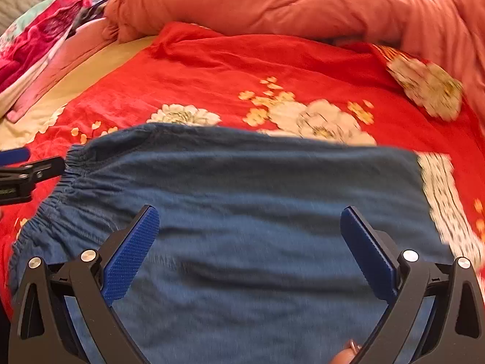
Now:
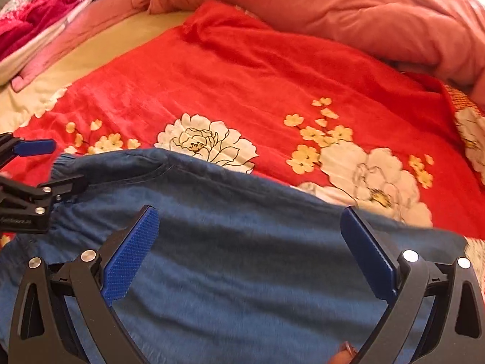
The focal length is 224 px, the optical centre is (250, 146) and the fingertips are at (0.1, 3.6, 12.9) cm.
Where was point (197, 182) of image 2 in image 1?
[178, 139]
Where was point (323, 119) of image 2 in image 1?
[269, 91]
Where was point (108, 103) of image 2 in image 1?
[103, 109]
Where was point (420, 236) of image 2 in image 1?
[365, 152]
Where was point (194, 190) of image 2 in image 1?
[178, 146]
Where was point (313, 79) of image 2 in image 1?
[259, 66]
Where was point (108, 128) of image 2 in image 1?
[106, 125]
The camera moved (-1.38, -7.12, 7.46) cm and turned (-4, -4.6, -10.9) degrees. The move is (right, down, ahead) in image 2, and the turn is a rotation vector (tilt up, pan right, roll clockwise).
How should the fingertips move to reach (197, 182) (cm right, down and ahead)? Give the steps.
In image 1: (178, 139)
Lens distortion: small
Without the rotation = (178, 139) rotated by (4, 4.6, 10.9) degrees = (201, 112)
Parallax in y = 112 - 182 = -70 px
Pixels from centre = 112 - 146 = -34 px
Depth = (focal length · move down - pixels from centre · move ahead) / parallax = (224 · (-7.12) - (-34) · 7.46) / (-70) = (-1594.88 - (-253.64)) / (-70) = -1341.24 / (-70) = 19.2 cm
Right of the camera = (x - centre x) · depth / focal length = (197 - 250) · 19.2 / 224 = -4.5 cm
Down from the camera = (y - centre y) · depth / focal length = (182 - 146) · 19.2 / 224 = 3.1 cm
Offset = (right, down, depth) - fingertips = (-4.5, 3.1, 19.2) - (0.1, 3.6, 12.9) = (-4.6, -0.5, 6.3) cm
Would closing now pinch that exact spot? no
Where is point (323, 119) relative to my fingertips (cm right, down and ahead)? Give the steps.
In image 1: (269, 91)
Lens distortion: small
Without the rotation = (269, 91) rotated by (4, 4.6, 10.9) degrees = (300, 80)
Parallax in y = 80 - 119 = -39 px
Pixels from centre = 80 - 146 = -66 px
Depth = (focal length · move down - pixels from centre · move ahead) / parallax = (224 · (-7.12) - (-66) · 7.46) / (-39) = (-1594.88 - (-492.36)) / (-39) = -1102.52 / (-39) = 28.3 cm
Right of the camera ≈ 9.6 cm
Down from the camera ≈ -3.6 cm
Offset = (right, down, depth) - fingertips = (9.6, -3.6, 28.3) - (0.1, 3.6, 12.9) = (9.5, -7.2, 15.4) cm
Would closing now pinch that exact spot? no
